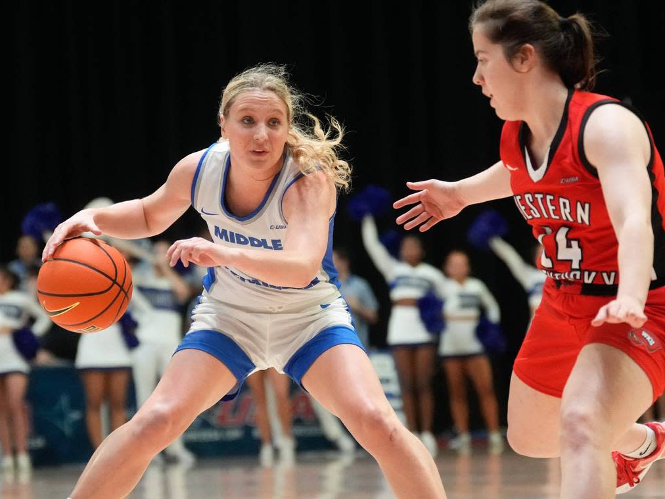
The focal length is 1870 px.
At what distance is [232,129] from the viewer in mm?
6267

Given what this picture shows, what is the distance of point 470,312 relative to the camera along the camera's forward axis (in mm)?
16886

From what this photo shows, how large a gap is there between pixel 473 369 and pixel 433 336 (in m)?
0.47

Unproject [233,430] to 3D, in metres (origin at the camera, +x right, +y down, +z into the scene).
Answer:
(-0.89, 1.64, 16.87)

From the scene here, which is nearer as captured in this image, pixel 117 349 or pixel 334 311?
pixel 334 311

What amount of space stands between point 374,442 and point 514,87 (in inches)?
47.5

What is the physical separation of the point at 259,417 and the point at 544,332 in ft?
33.9

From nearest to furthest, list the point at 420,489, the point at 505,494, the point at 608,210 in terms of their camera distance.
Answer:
the point at 608,210 → the point at 420,489 → the point at 505,494

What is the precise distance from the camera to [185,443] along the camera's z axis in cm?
1660

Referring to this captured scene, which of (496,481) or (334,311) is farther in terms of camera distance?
(496,481)

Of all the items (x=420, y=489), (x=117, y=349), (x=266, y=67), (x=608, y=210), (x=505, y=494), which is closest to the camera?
(x=608, y=210)

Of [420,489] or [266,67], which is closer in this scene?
[420,489]

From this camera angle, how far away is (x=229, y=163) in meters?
6.54

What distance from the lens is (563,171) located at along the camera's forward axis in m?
5.11

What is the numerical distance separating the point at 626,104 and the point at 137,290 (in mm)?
10760

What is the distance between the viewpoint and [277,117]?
20.6 feet

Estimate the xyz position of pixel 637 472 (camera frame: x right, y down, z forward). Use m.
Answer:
(1.08, 0.79, 6.62)

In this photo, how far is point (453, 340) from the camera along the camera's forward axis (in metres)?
16.8

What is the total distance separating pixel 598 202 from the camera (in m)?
5.11

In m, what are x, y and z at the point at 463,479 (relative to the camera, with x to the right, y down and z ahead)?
(0.84, 1.48, 11.99)

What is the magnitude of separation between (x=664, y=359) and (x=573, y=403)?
372mm

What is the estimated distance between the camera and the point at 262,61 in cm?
2009

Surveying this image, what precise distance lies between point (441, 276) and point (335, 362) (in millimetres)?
11161
